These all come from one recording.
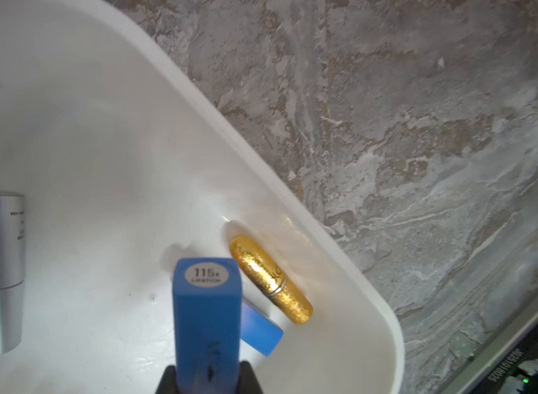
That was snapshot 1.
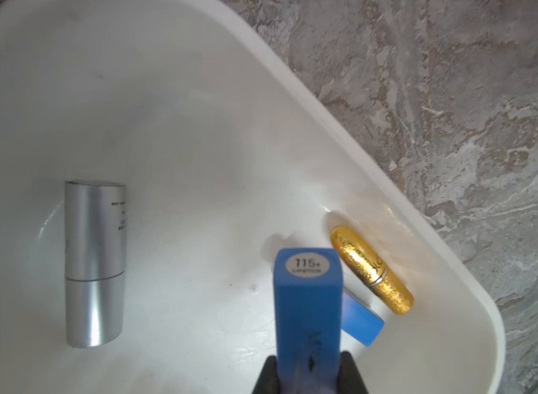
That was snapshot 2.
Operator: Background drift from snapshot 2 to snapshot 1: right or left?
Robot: left
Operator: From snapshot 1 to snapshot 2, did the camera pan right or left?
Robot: left
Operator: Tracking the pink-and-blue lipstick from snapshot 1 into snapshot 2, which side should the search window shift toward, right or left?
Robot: right
